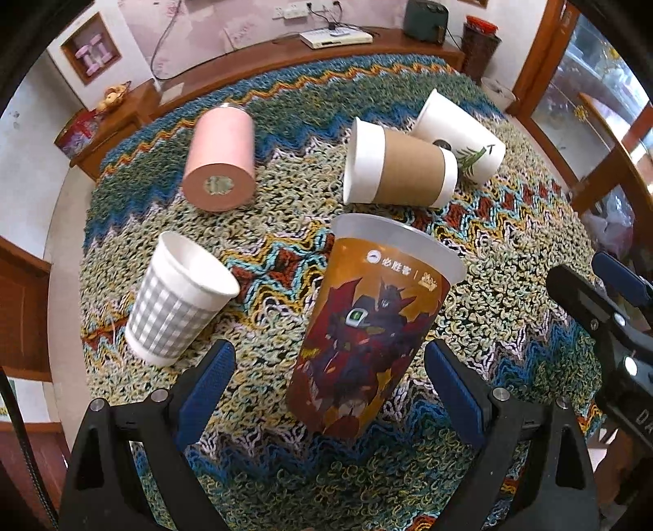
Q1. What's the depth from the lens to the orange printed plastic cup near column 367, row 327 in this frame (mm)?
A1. I'd say 114 mm.

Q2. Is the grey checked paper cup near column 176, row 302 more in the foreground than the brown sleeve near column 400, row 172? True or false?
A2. true

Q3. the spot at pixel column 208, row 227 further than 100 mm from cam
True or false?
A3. true

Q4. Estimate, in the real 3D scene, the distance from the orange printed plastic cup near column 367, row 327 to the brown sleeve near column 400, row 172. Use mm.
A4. approx 110 mm

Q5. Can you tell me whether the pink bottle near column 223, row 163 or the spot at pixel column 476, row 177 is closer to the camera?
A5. Closer: the pink bottle near column 223, row 163

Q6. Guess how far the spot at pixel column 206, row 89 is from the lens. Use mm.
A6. Its depth is about 806 mm.

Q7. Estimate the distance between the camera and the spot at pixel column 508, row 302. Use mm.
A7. The camera is 180 mm from the spot at pixel column 508, row 302.

